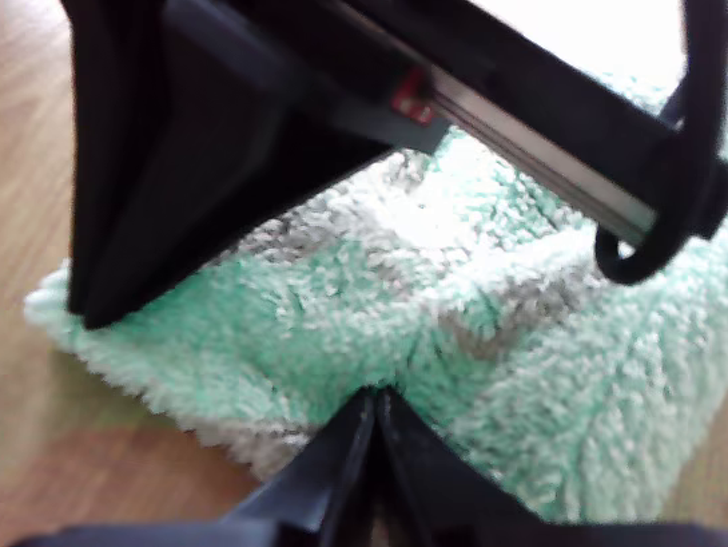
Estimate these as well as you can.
**what is distance of the spot at pixel x=30, y=174 to the camera**
7.0 inches

**How far away from the viewer does the spot at pixel x=298, y=523 sit?**
3.1 inches

**Depth reading at the spot at pixel x=469, y=72?**
3.4 inches

**What's the range from the camera to the spot at pixel x=679, y=387?**
5.1 inches

**I need to know: is the spot at pixel x=321, y=531 over 1 inch from the camera? True or false?**
True

**What's the camera's distance to the spot at pixel x=591, y=339?**
5.3 inches

**How much distance separates the camera from the spot at pixel x=305, y=171?**
5.2 inches

